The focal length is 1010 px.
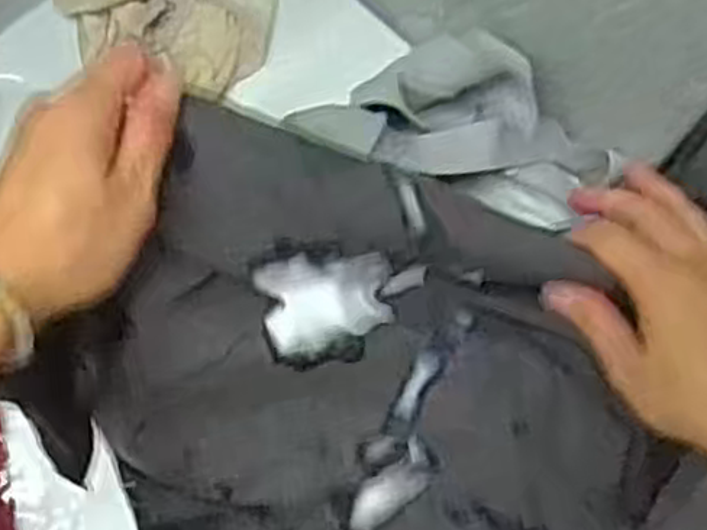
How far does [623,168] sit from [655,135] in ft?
0.068

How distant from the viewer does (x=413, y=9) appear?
604mm

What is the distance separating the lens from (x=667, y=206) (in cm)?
50.0

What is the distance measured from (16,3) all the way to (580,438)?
0.397m

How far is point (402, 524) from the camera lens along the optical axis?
47.0 cm

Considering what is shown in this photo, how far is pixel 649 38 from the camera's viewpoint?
0.493 meters

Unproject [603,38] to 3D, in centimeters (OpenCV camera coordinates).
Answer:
(11.5, -10.6, 51.5)

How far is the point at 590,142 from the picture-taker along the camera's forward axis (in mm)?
558

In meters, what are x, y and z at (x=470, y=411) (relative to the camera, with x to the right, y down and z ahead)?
(0.051, 0.068, 0.474)

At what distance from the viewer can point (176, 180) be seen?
0.401m

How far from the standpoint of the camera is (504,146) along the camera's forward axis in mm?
543

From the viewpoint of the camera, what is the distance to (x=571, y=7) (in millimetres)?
519

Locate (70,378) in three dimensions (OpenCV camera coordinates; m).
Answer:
(-0.119, 0.048, 0.410)

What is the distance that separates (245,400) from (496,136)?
195 mm

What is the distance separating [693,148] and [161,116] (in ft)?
1.204

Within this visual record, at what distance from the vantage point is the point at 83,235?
0.352m
